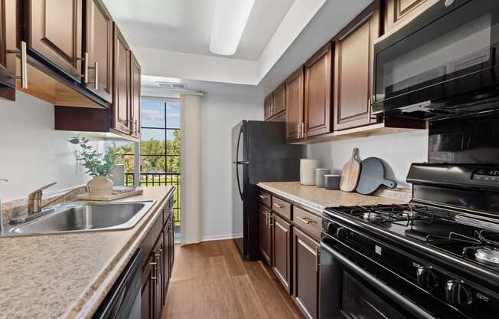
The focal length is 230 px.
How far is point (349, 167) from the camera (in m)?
1.976
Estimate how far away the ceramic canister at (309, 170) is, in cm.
239.6
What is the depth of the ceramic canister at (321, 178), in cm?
225.8
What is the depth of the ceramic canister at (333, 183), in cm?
205.1
